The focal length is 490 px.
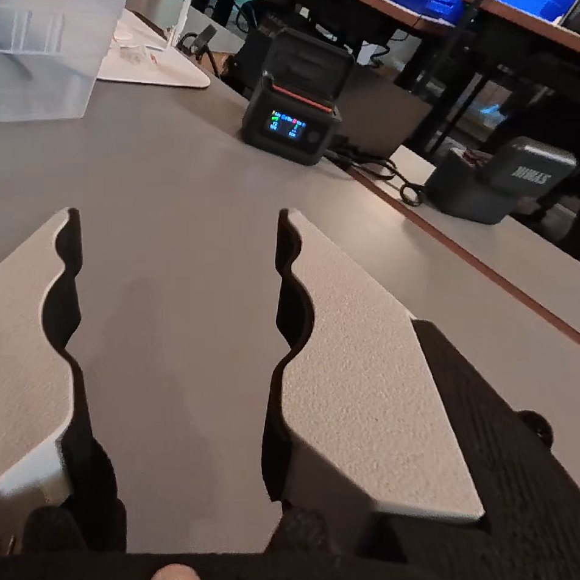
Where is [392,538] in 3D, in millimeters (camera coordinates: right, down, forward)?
(11, 30, 67)

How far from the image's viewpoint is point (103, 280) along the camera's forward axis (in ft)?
0.76

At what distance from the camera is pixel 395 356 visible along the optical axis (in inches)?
3.58

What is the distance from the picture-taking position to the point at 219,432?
0.20 m

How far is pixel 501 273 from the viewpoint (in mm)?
463

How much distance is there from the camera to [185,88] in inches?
18.51

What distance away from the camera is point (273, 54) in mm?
435

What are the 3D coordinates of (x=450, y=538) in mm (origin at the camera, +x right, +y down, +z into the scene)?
(18, 29, 67)

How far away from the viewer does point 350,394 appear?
0.08m

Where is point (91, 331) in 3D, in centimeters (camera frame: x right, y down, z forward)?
(-9.0, 1.9, 20.7)

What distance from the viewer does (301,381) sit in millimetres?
83

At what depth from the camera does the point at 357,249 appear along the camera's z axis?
14.95 inches
